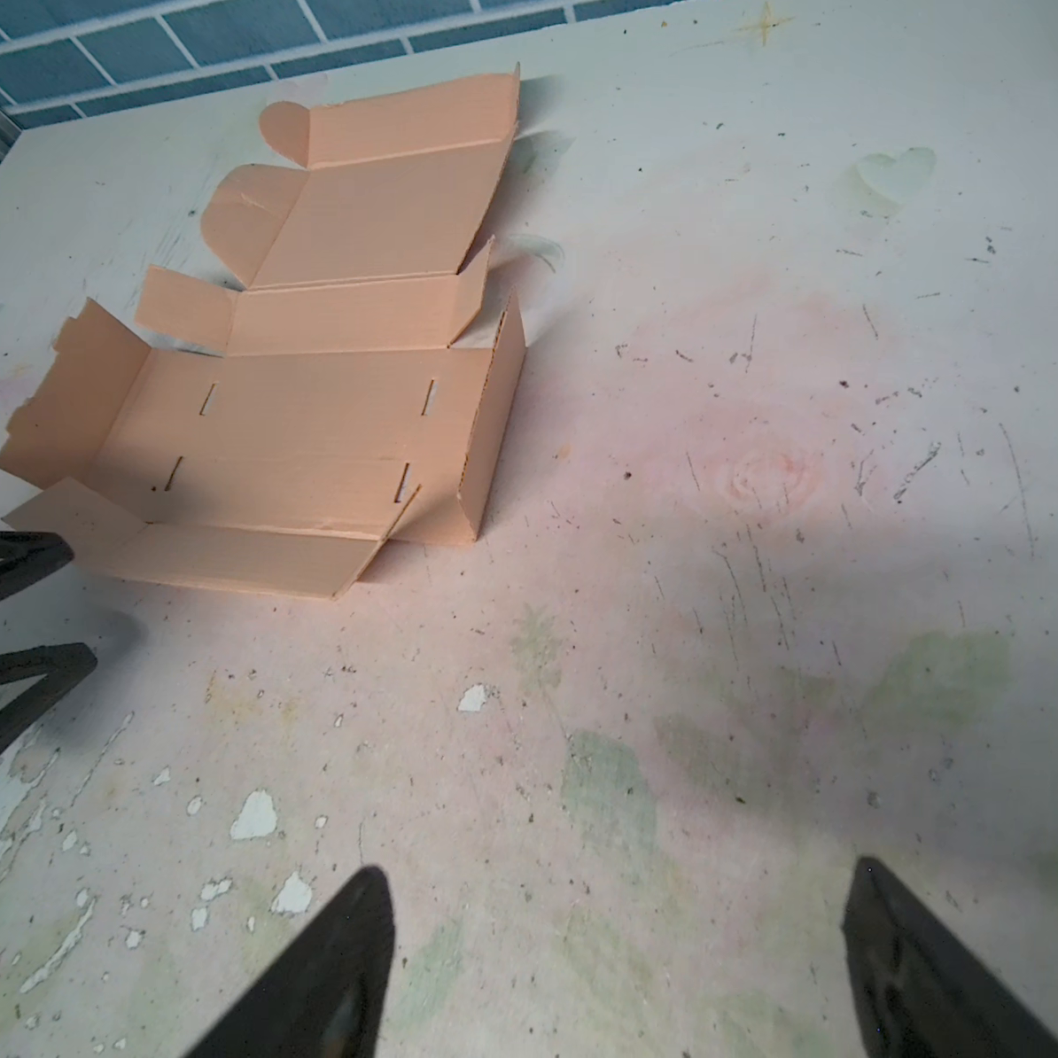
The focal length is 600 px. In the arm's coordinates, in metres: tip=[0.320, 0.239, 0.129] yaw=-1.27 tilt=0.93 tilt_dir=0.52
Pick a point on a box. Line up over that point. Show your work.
Box: pixel (237, 465)
Spot straight below the gripper: (703, 867)
Offset right in the image ≈ -0.236 m
Offset up in the image ≈ 0.182 m
Image right, in the arm's axes = (cos(yaw), sin(yaw)) = (cos(-1.27), sin(-1.27)) = (0.296, -0.955)
Image up, in the arm's axes = (-sin(yaw), cos(yaw)) = (0.955, 0.296)
Move = offset right * image right + offset up * image up = -0.236 * (0.296, -0.955) + 0.182 * (0.955, 0.296) = (0.104, 0.279) m
New position = tip + move = (0.320, 0.239) + (0.104, 0.279) = (0.424, 0.518) m
Length of the move = sqrt(0.104^2 + 0.279^2) = 0.298 m
Lined up to begin with (within 0.02 m)? 0.298 >= 0.02, so no
